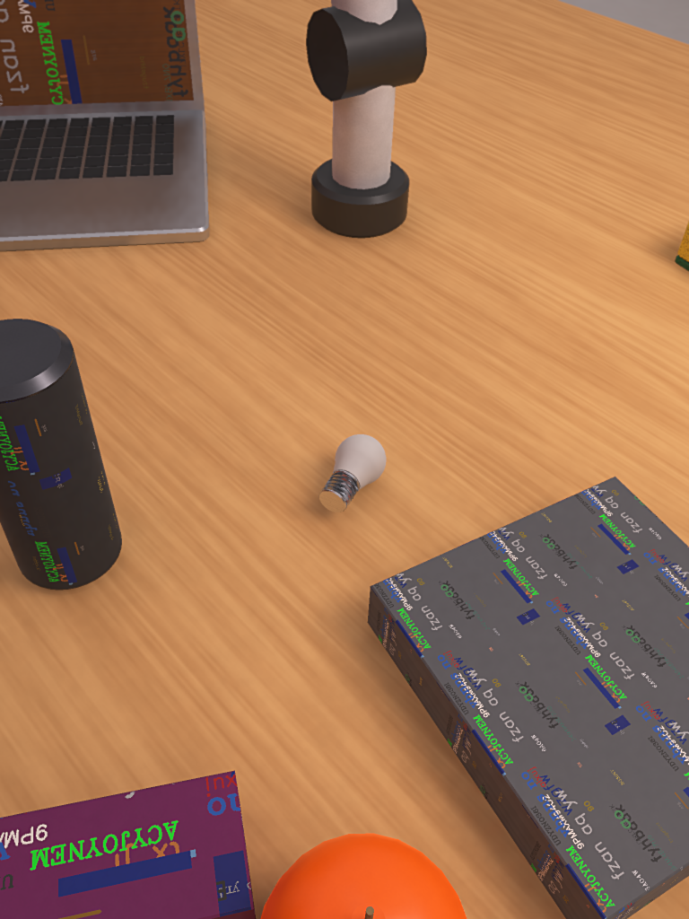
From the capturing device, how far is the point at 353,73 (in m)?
0.574

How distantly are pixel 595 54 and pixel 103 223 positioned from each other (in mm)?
605

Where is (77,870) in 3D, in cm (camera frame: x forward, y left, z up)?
(30.3, 9.4, -14.6)

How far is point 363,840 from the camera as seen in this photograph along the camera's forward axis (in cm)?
29.4

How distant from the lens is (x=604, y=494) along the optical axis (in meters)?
0.443

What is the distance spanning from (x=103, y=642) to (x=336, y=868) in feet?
0.587

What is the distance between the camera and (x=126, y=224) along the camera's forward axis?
0.652m

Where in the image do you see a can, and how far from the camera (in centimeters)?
(51, 462), 36.8 centimeters

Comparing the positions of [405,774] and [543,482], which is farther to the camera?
[543,482]

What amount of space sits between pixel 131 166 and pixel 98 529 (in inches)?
16.27

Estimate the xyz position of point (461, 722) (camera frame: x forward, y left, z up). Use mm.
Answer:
(357, -49, -110)

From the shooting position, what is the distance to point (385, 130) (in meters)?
0.627

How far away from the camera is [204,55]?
0.915 m

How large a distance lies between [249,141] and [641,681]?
0.602 meters

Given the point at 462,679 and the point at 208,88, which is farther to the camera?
the point at 208,88

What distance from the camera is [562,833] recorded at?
0.322 meters

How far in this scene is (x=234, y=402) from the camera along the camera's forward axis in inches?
20.97

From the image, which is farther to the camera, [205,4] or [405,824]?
[205,4]
